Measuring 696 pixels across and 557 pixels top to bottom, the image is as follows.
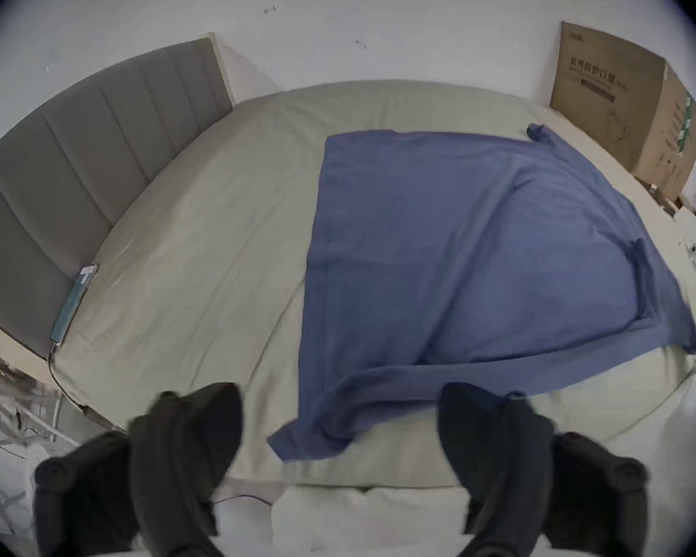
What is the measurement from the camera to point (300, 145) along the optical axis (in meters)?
0.414

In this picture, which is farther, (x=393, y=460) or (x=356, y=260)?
(x=356, y=260)

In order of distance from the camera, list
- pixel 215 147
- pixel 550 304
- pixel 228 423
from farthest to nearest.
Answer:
1. pixel 215 147
2. pixel 550 304
3. pixel 228 423

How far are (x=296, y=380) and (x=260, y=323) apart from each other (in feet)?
0.209

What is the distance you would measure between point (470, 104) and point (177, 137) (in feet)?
2.902

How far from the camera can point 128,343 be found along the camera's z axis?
0.657 ft

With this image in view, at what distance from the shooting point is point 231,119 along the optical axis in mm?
646

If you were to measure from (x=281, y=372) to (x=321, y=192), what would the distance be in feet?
0.759

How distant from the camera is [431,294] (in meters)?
0.209

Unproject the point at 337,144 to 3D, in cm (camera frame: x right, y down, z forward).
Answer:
(-1.7, -24.2, 39.8)

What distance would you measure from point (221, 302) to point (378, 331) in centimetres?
15.5

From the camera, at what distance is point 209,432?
66 mm

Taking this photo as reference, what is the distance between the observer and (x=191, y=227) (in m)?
0.305

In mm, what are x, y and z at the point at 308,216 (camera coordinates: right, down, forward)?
(-47, -75, 284)

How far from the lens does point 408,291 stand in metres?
0.212

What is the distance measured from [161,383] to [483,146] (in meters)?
0.592

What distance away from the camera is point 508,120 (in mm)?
483

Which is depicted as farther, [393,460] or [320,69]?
[320,69]

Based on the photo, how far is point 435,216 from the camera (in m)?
0.268

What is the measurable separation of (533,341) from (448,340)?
3.33 inches

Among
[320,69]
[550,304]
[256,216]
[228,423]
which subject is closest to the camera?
[228,423]

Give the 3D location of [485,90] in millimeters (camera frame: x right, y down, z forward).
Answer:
(585, -789, 722)

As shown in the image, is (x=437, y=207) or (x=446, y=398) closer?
(x=446, y=398)
